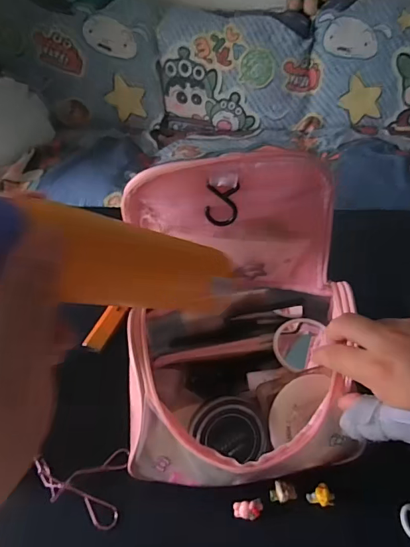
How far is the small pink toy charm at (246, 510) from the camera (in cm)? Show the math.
Edge pixels: (232, 510), (263, 510)
Physical span ≈ 2.8 cm
Apparent span = 263 − 232 = 31 px
Focal length ≈ 420 px
Distance from the camera = focal length × physical span ÷ apparent span = 420 × 2.8 ÷ 31 = 37.9 cm
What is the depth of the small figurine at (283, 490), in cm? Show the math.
Edge pixels: (269, 493), (296, 493)
Physical span ≈ 2.6 cm
Apparent span = 296 − 269 = 27 px
Distance from the camera = focal length × physical span ÷ apparent span = 420 × 2.6 ÷ 27 = 40.4 cm
